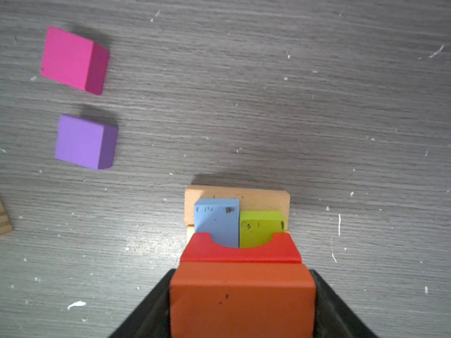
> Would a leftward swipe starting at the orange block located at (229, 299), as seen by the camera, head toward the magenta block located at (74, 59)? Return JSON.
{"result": "yes"}
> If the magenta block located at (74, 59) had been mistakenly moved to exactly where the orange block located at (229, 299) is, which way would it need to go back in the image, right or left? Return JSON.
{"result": "left"}
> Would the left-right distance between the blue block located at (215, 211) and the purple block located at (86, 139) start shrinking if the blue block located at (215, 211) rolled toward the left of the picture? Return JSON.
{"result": "yes"}
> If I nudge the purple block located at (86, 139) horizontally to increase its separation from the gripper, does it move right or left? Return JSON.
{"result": "left"}
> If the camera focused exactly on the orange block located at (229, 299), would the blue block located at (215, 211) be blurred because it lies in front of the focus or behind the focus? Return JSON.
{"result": "behind the focus"}
